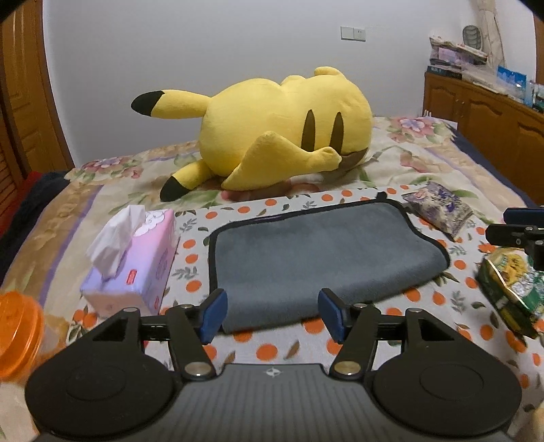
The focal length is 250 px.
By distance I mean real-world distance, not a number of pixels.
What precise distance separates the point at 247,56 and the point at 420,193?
1314 millimetres

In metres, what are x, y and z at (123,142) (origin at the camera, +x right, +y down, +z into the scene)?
(-0.985, -0.602, 1.358)

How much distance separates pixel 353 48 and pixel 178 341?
173.0 cm

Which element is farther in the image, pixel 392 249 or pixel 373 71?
pixel 373 71

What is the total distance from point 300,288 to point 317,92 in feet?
1.323

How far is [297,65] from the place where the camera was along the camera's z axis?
1.260 m

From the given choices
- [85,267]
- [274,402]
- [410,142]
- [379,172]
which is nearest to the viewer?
[274,402]

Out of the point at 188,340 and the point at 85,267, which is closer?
the point at 188,340

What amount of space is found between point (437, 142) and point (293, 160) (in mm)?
632

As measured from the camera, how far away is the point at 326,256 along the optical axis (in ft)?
1.019

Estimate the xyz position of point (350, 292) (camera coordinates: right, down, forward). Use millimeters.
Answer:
(81, 61, 260)

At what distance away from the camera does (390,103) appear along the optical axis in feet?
4.786

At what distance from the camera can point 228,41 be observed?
1109 mm

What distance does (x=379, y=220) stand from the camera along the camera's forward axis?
36.2 cm

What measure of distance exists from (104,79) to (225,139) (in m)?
1.372

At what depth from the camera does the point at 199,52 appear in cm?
111.9

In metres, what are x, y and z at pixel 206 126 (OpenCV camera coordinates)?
(-0.134, -0.214, 0.454)

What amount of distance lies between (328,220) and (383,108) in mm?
1556

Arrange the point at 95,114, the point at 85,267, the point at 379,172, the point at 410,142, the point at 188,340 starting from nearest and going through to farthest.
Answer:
the point at 188,340 → the point at 85,267 → the point at 379,172 → the point at 410,142 → the point at 95,114

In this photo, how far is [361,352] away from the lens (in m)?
0.067

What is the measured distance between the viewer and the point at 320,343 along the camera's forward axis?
0.233 meters

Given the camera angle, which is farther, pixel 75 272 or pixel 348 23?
pixel 348 23

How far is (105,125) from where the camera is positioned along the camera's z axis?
4.108ft
